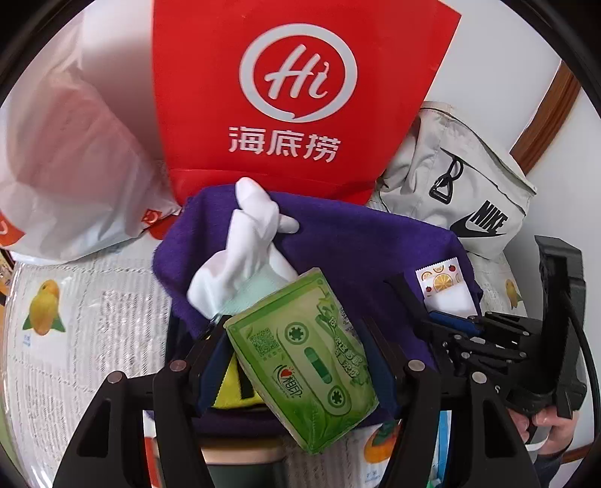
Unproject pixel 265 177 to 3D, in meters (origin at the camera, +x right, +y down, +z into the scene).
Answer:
(-0.031, -0.081, 0.212)

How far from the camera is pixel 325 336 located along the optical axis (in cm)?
9.4

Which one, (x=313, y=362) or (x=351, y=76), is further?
(x=351, y=76)

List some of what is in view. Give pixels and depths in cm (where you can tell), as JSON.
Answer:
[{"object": "grey sling bag", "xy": [462, 188], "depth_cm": 23.4}, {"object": "white plastic bag", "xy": [67, 162]}, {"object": "green tissue pack", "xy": [304, 361], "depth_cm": 8.8}, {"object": "red paper bag", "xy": [301, 94], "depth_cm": 14.0}, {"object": "fruit-patterned tablecloth", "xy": [76, 319]}]

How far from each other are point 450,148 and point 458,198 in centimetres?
6.6

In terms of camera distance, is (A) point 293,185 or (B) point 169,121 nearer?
(B) point 169,121

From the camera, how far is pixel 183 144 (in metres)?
0.169

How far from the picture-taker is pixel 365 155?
19.7cm

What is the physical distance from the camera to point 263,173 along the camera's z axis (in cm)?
20.8

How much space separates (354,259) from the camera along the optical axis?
24.4cm

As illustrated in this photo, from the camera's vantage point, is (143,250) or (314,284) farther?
(143,250)

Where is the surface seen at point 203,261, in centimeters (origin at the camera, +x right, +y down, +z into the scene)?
(-8.1, 0.1, 19.0)

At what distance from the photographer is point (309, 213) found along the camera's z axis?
0.764ft

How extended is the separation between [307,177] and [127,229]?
0.613 ft

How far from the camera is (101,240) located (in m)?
0.159

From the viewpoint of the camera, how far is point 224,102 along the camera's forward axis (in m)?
0.140

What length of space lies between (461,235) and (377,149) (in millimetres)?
197

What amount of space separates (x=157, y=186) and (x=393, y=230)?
0.279m
